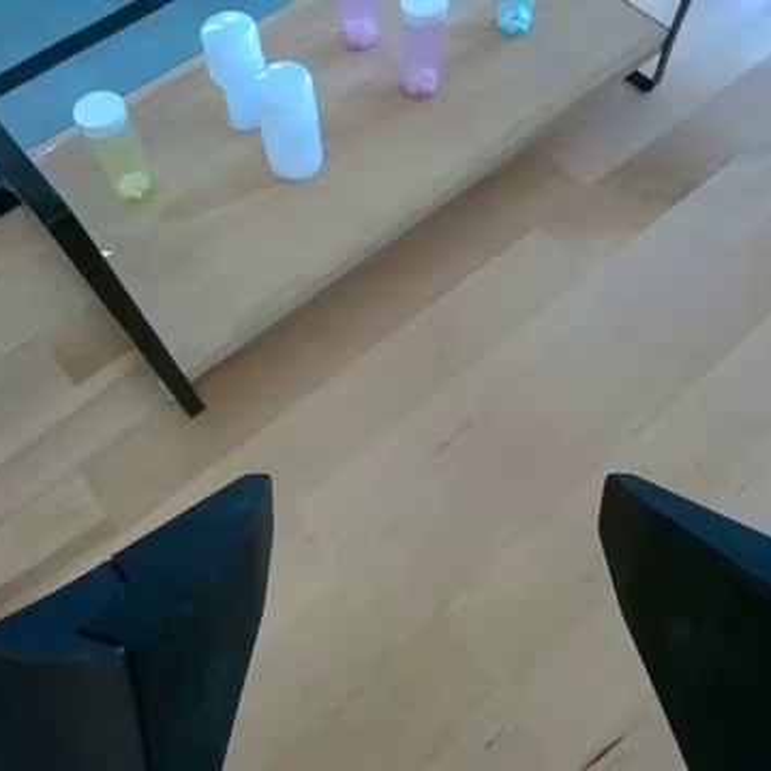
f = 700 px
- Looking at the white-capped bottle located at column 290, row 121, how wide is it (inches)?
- about 1.2 in
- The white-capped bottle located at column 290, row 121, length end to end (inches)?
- about 2.5 in
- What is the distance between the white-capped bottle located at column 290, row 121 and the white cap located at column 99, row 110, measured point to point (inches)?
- about 4.0 in
